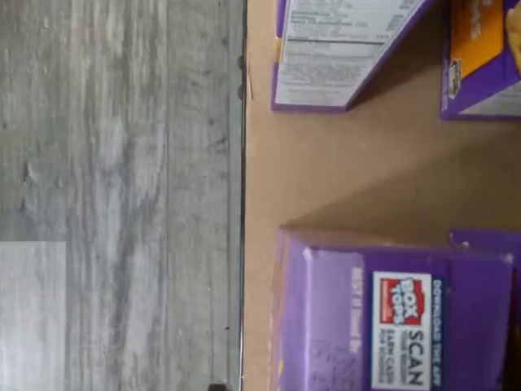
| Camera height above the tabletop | 309 mm |
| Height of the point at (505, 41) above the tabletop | 83 mm |
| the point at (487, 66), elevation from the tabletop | 65 mm |
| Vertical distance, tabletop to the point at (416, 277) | 200 mm |
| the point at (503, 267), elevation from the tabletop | 198 mm |
